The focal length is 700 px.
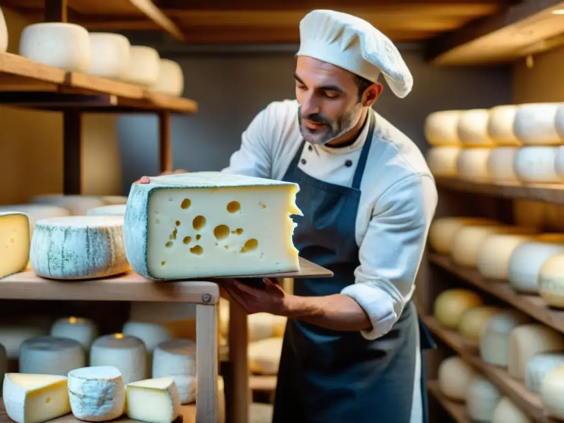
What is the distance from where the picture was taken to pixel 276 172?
2150mm

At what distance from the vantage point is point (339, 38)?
180cm

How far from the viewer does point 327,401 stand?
2033 mm

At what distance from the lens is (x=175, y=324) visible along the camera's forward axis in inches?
75.1

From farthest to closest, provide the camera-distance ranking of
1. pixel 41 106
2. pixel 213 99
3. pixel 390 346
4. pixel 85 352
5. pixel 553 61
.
pixel 213 99 > pixel 553 61 > pixel 41 106 > pixel 390 346 > pixel 85 352

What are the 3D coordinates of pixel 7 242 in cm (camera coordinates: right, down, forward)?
(-53, 6, 136)

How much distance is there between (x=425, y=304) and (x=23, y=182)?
6.88 ft

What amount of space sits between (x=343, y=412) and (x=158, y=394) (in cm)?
80

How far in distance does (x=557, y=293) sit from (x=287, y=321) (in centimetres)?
87

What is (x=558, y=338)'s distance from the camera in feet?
8.32

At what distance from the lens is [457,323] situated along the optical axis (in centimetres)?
336

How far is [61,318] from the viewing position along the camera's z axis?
69.7 inches

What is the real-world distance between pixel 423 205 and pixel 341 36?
50 cm

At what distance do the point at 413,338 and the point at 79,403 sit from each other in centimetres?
115

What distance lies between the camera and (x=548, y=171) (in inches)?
95.7

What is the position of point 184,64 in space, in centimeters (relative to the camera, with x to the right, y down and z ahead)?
(-51, -78, 369)

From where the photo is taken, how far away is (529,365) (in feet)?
7.96

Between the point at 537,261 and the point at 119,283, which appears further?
the point at 537,261

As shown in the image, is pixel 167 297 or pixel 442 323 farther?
pixel 442 323

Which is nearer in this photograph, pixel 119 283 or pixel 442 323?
pixel 119 283

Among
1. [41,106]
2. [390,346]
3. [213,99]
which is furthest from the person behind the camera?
[213,99]

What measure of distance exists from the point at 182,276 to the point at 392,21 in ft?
6.82

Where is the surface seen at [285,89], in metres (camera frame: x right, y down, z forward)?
(0.02, -0.64, 3.68)
